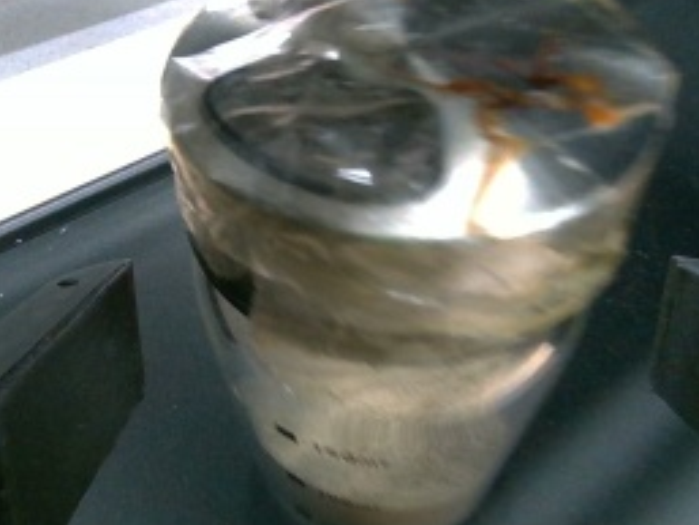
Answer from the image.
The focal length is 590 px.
1. Compute the depth of the point at column 262, row 183 in camera coordinates. Give it in cm.
5.5 centimeters.
2. Length of the straight line joining the point at column 262, row 183 and the point at column 232, row 267 in cm?
Around 1.1 centimeters.
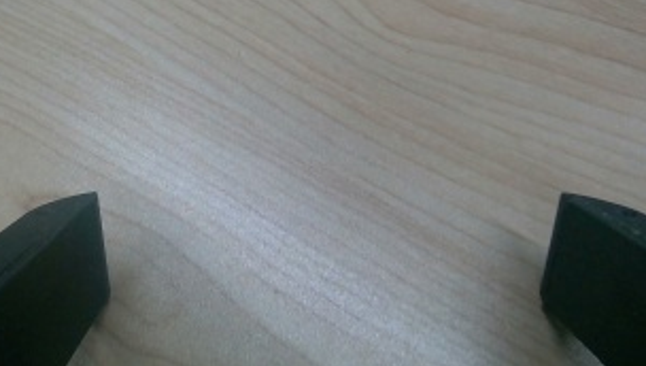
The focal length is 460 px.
3. Compute the depth of the point at column 296, row 107 in camera coordinates. Give it in cm.
11.7 centimeters.
4. Length of the straight line joining the point at column 149, row 230 and the point at column 287, row 345 in cm?
Around 3.9 centimeters.
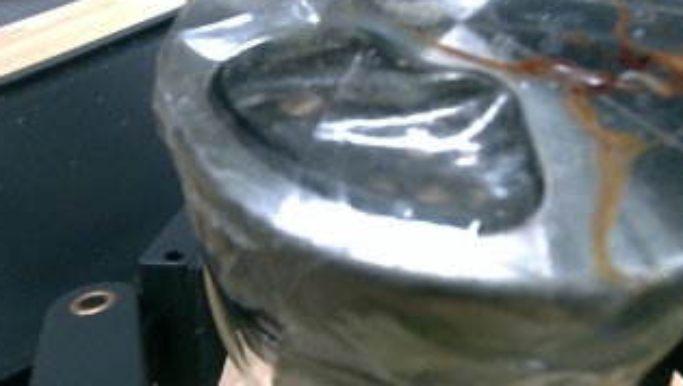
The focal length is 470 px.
5. Compute the depth of the point at column 178, row 274 in camera coordinates. Give it in cm.
7.7 centimeters.
6. Length of the straight line joining the point at column 72, row 46 and the point at column 124, row 168 in cm?
Around 15.8 centimeters.
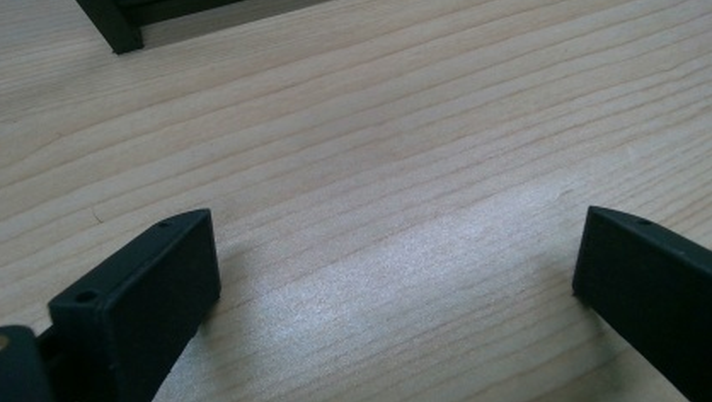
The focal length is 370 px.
7. Compute the depth of the point at column 186, row 21 in camera coordinates. Give it in cm.
14.5 centimeters.
8. Length of the straight line joining the point at column 251, row 126 and the point at column 309, row 70 in cm?
Around 3.0 centimeters.
